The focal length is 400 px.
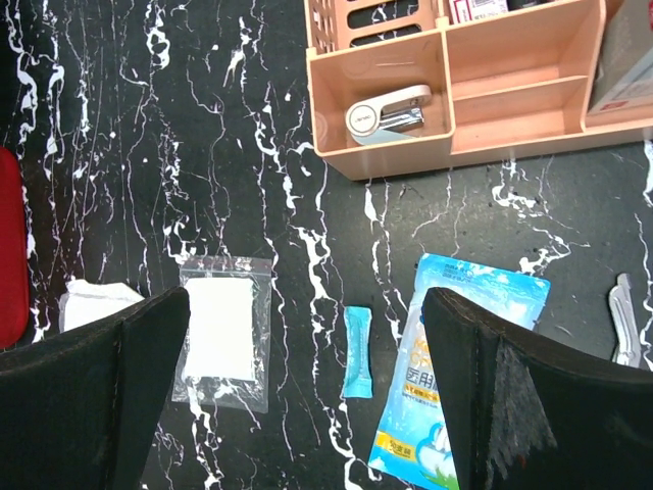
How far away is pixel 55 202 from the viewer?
1.376 ft

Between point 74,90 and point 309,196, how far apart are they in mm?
286

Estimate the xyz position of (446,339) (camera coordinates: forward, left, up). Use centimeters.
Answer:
(12.3, -3.7, -2.8)

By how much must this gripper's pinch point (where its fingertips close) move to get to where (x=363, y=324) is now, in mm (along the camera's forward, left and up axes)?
(175, -37, -44)

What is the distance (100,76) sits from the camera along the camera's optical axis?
40.6 cm

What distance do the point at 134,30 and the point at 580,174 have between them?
1.390 feet

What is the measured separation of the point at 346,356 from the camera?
0.332 m

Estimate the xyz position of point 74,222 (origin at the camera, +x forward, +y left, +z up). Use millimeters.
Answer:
(412, 261, 28)

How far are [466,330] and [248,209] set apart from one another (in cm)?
28.0

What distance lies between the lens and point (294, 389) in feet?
1.130

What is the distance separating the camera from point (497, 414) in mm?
89

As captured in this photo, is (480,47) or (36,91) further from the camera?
(36,91)

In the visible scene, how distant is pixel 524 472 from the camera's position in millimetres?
80

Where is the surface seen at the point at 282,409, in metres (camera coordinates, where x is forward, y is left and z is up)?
(0.347, 0.039, -0.140)

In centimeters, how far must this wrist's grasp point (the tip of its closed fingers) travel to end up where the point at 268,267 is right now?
20.2

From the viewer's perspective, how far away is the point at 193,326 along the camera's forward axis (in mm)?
364

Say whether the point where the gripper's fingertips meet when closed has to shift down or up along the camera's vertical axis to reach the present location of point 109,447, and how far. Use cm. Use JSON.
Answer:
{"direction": "down", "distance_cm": 2.9}

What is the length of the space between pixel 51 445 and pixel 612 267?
32.8 centimetres

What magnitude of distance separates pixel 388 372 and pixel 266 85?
10.52 inches

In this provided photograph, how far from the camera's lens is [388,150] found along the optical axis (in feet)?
0.812

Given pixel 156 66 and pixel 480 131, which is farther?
pixel 156 66

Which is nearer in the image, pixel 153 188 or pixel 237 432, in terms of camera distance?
pixel 237 432

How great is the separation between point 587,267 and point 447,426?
0.735ft

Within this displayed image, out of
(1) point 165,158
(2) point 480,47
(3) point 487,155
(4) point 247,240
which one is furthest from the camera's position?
(1) point 165,158

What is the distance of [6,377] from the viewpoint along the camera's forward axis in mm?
64

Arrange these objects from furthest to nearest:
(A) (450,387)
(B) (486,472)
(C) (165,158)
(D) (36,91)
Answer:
(D) (36,91) → (C) (165,158) → (A) (450,387) → (B) (486,472)

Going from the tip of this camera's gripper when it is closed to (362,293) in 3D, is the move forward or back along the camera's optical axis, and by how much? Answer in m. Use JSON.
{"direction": "forward", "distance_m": 0.180}
